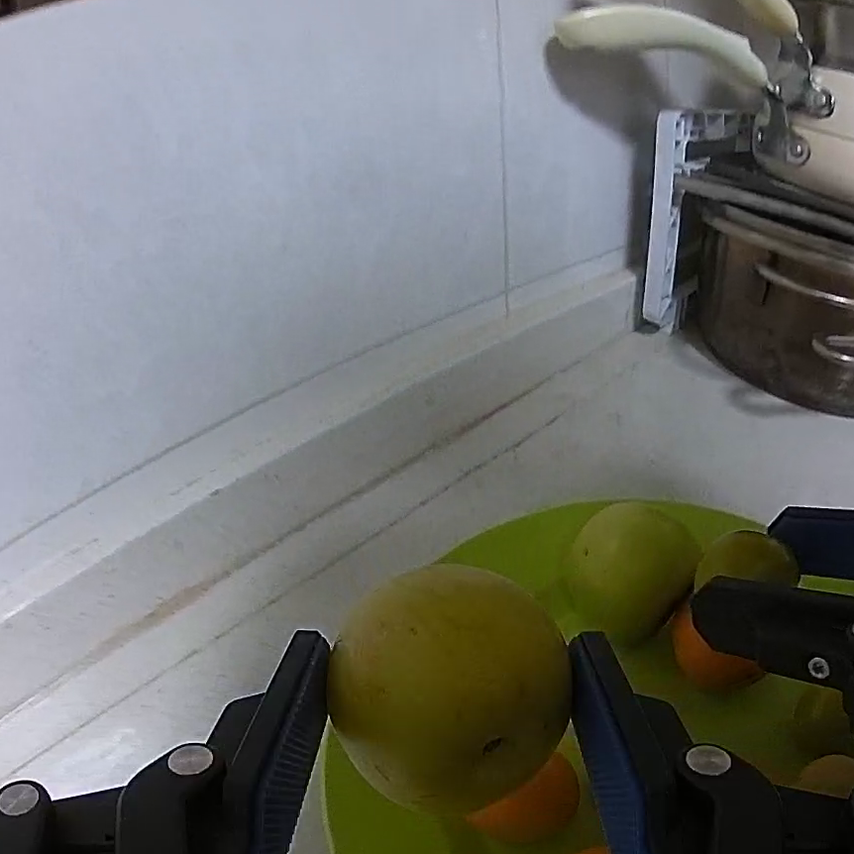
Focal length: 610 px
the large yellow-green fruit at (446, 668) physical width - 4.5 centimeters
